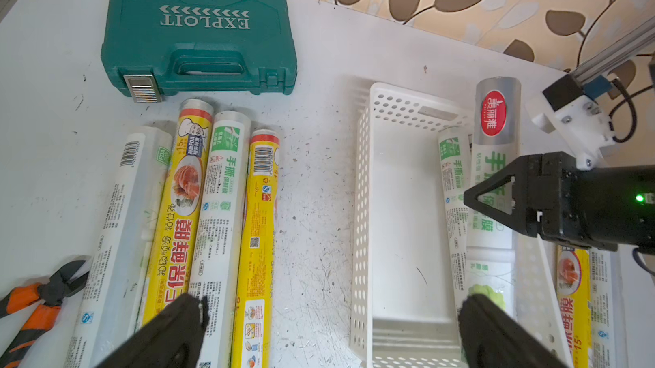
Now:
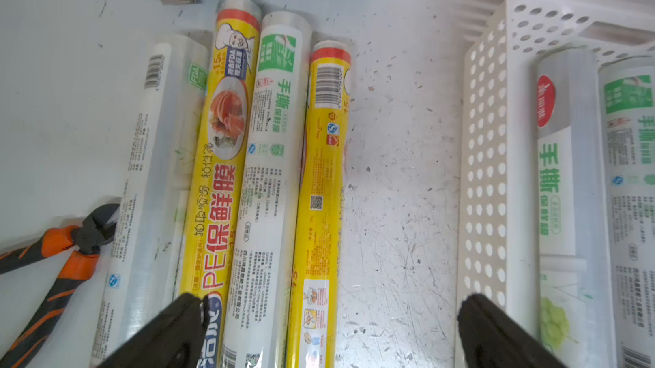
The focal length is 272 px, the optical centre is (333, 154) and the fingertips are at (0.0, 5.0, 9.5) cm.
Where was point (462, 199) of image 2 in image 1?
[354, 233]
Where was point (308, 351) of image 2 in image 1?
[248, 356]
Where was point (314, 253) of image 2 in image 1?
[253, 280]
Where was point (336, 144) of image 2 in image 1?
[269, 200]
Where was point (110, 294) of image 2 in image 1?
[82, 330]
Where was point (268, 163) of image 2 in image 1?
[218, 215]
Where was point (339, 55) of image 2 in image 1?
[270, 139]
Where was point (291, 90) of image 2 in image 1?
[236, 164]
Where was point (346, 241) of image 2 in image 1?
[278, 273]
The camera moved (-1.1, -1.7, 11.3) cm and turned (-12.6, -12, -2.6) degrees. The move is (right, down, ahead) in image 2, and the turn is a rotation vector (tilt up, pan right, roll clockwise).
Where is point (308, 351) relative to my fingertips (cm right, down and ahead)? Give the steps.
Same point in image 1: (248, 356)
Lens distortion: small
Without the rotation = (248, 356) rotated by (12.6, 12, 2.6) degrees = (308, 267)
Shift in y = 267 − 351 = -84 px
Pixels from centre = 267 − 154 = 113 px
Depth = (focal length × move down − pixels from centre × move ahead) ÷ shift = (272 × (-1.7) − 113 × 11.3) ÷ (-84) = (-462.4 − 1276.9) ÷ (-84) = -1739.3 ÷ (-84) = 20.7 cm
Right of the camera ≈ -1.9 cm
Down from the camera ≈ 14.1 cm
Offset = (right, down, depth) − fingertips = (-1.9, 14.1, 20.7) − (0.0, 5.0, 9.5) = (-1.9, 9.1, 11.2) cm
Would closing now pinch that exact spot? no
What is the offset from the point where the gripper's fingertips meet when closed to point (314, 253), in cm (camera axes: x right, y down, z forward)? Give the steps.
Same point in image 1: (253, 280)
Lens distortion: small, but non-square pixels can throw off triangulation
Estimated depth ≈ 21.6 cm
Right of the camera ≈ -1.5 cm
Down from the camera ≈ 7.4 cm
Offset = (right, down, depth) − fingertips = (-1.5, 7.4, 21.6) − (0.0, 5.0, 9.5) = (-1.5, 2.4, 12.1) cm
Would closing now pinch that exact spot? no
